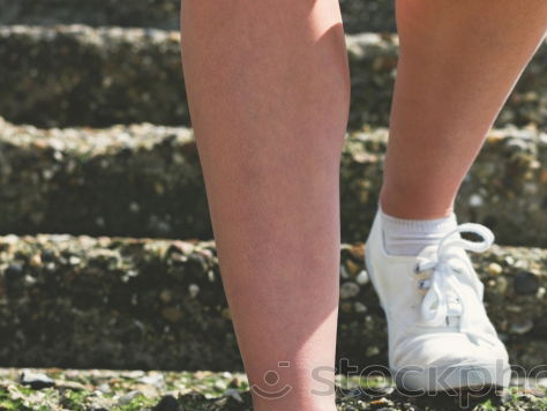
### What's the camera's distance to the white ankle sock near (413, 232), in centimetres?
Around 122.4 cm

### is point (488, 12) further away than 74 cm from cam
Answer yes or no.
Yes

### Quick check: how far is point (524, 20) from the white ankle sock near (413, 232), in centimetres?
Around 20.5 cm

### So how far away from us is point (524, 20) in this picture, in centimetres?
Around 111.6 cm

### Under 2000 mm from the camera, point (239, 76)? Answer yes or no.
Yes

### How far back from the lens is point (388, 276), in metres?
Around 1.225 m

